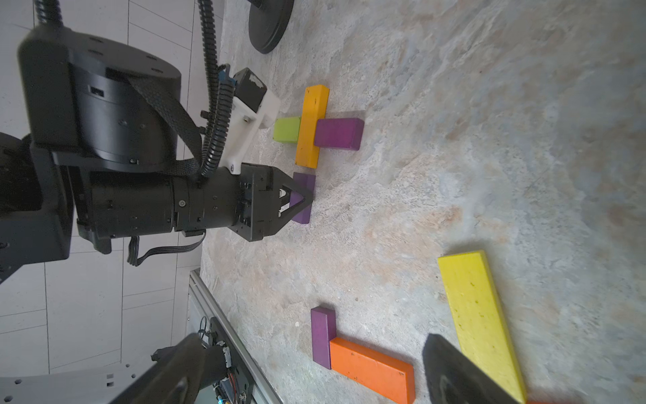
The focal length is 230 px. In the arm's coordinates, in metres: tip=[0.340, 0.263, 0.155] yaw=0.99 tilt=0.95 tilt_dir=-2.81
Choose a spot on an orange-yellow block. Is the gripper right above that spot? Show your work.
Orange-yellow block: pixel (387, 375)
Spot straight below the gripper: (438, 287)
Gap right in the image ≈ -0.042 m
Gap up in the image ≈ -0.080 m
Image right, in the arm's axes = (cos(yaw), sin(yaw)) = (cos(0.99), sin(0.99)) = (0.549, 0.836)
Image up, in the arm's axes = (-sin(yaw), cos(yaw)) = (-0.836, 0.549)
Move = gap right × image right + gap up × image up = -0.042 × (0.549, 0.836) + (-0.080) × (-0.836, 0.549) = (0.044, -0.079) m
New position = tip + move = (0.340, 0.263) + (0.044, -0.079) = (0.384, 0.184) m
Distance to move = √(0.044² + (-0.079)²) = 0.090 m
Lined up (within 0.02 m)? 0.090 ≥ 0.02, so no
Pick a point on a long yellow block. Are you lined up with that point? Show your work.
Long yellow block: pixel (478, 318)
Spot straight below the gripper: (438, 287)
Gap right in the image ≈ 0.030 m
Gap up in the image ≈ -0.013 m
Image right, in the arm's axes = (cos(yaw), sin(yaw)) = (cos(0.99), sin(0.99)) = (0.549, 0.836)
Image up, in the arm's axes = (-sin(yaw), cos(yaw)) = (-0.836, 0.549)
Move = gap right × image right + gap up × image up = 0.030 × (0.549, 0.836) + (-0.013) × (-0.836, 0.549) = (0.027, 0.018) m
New position = tip + move = (0.340, 0.263) + (0.027, 0.018) = (0.367, 0.281) m
Distance to move = √(0.027² + 0.018²) = 0.032 m
Lined up (within 0.02 m)? 0.032 ≥ 0.02, so no
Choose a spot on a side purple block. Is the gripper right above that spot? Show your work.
Side purple block: pixel (324, 316)
Spot straight below the gripper: (438, 287)
Gap right in the image ≈ -0.122 m
Gap up in the image ≈ -0.051 m
Image right, in the arm's axes = (cos(yaw), sin(yaw)) = (cos(0.99), sin(0.99)) = (0.549, 0.836)
Image up, in the arm's axes = (-sin(yaw), cos(yaw)) = (-0.836, 0.549)
Move = gap right × image right + gap up × image up = -0.122 × (0.549, 0.836) + (-0.051) × (-0.836, 0.549) = (-0.024, -0.130) m
New position = tip + move = (0.340, 0.263) + (-0.024, -0.130) = (0.316, 0.133) m
Distance to move = √((-0.024)² + (-0.130)²) = 0.132 m
Lined up (within 0.02 m)? 0.132 ≥ 0.02, so no
